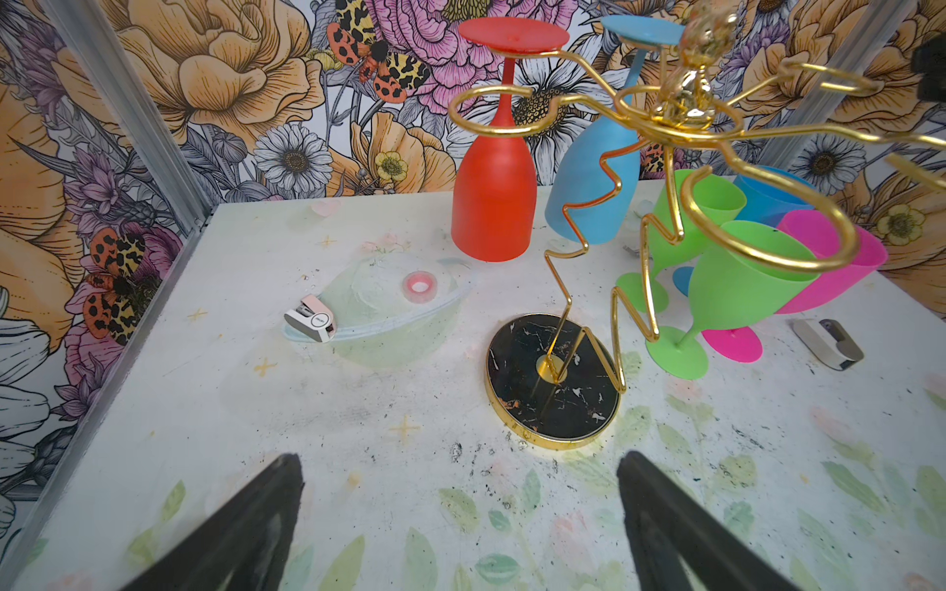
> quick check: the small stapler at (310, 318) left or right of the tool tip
Left.
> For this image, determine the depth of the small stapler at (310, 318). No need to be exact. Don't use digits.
Four hundred eleven millimetres.
